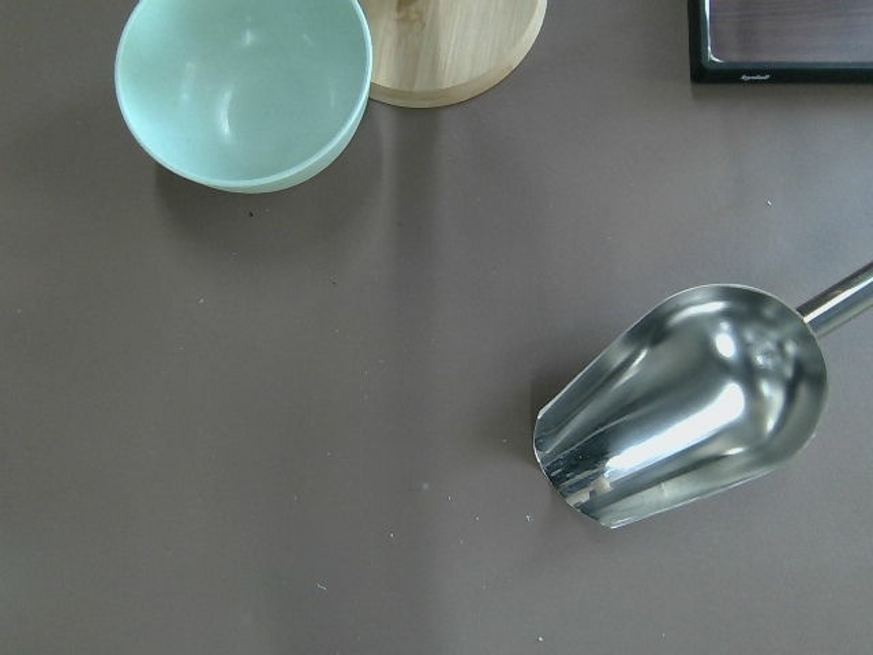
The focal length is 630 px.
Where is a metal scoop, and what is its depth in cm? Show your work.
Location: (704, 396)
Opposite edges: (679, 292), (748, 479)
Size in pixels = √((748 − 679)² + (479 − 292)²) = 199 px
True size ≈ 10.3 cm
Distance = focal length × true size ÷ size in pixels = 630 × 10.3 ÷ 199 = 32.6 cm
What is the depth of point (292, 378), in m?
0.361
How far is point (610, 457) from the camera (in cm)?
32.9
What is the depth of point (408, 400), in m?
0.357
